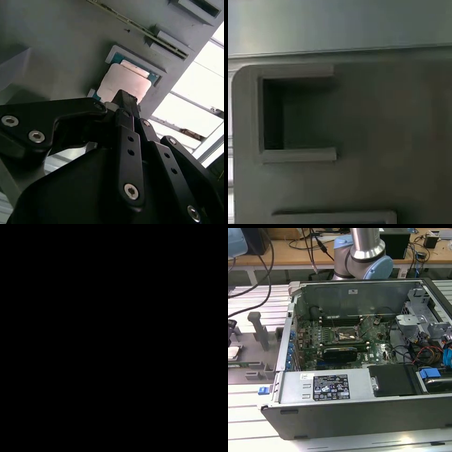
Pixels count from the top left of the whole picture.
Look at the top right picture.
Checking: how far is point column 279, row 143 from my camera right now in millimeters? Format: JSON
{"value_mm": 191}
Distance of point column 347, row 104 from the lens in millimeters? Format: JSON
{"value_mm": 205}
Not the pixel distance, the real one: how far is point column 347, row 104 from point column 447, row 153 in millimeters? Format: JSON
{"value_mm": 54}
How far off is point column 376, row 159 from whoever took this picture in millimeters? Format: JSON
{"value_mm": 203}
